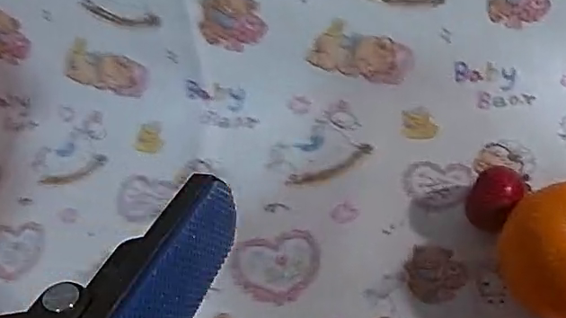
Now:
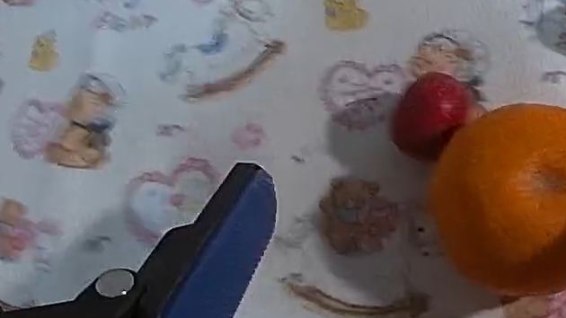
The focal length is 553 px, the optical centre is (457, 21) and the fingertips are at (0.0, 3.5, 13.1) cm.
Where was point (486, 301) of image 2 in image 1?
out of view
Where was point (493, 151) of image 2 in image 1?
[548, 206]
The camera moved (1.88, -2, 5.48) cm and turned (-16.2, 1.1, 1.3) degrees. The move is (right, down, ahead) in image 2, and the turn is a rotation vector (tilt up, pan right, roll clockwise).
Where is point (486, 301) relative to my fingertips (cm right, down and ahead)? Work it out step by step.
Match in image 1: out of view, so can't triangulate
Depth by eye ≈ 14.0 cm
Right of the camera ≈ 0.8 cm
Down from the camera ≈ 7.8 cm
Offset = (right, down, depth) − fingertips = (0.8, 7.8, 14.0) − (0.0, 3.5, 13.1) = (0.8, 4.3, 0.9) cm
If I closed now, would that point be between the fingertips? no
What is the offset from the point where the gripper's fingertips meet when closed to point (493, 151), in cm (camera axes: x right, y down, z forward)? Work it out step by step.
Match in image 1: (548, 206)
Lens distortion: too large to triangulate
Depth by eye ≈ 12.6 cm
Right of the camera = (x − centre x) × depth / focal length = (493 − 457) × 12.6 / 553 = 0.8 cm
Down from the camera = (y − centre y) × depth / focal length = (151 − 21) × 12.6 / 553 = 3.0 cm
Offset = (right, down, depth) − fingertips = (0.8, 3.0, 12.6) − (0.0, 3.5, 13.1) = (0.8, -0.5, -0.5) cm
If I closed now, would that point be between the fingertips? yes
